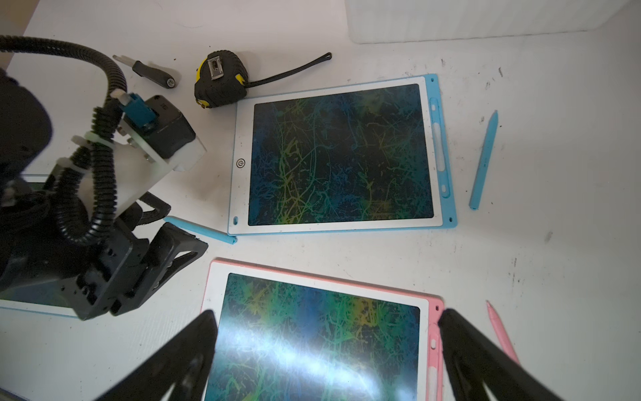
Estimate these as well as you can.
Query: Tell me whether the hand should shift up or down, as the wrist camera sees it, to point at the pink-framed tablet.
Result: down
Query: As viewed from the wrist camera, by how much is the blue stylus at [490, 134] above or below the gripper's line (inches)? Count down as positive.
Result: -1.2
Query: How far in front of the tool tip does the pink-framed tablet sit along the approach axis, ignoring sideways offset (inches)?
Result: 3.9
Query: The blue stylus at [490, 134] sits on which side of the fingers, left or right?
Result: right
Query: How far left/right must the TCP travel to sit in line with the pink-framed tablet (inches)? Use signs: + is right.
Result: -0.3
Query: Distance the end effector must still advance to draw even with the blue stylus at [490, 134] (inches)?
Result: 8.3
